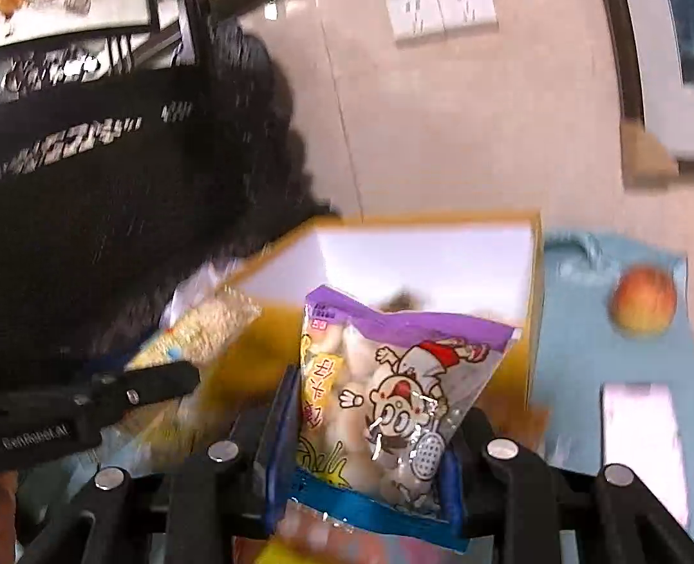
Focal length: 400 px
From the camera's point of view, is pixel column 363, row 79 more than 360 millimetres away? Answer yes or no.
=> Yes.
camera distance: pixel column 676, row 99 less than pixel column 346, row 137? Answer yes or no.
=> Yes.
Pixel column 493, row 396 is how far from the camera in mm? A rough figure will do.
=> Approximately 287 millimetres.
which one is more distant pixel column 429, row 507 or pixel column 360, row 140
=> Pixel column 360, row 140.
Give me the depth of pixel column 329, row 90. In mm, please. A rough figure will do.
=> Approximately 655 millimetres.
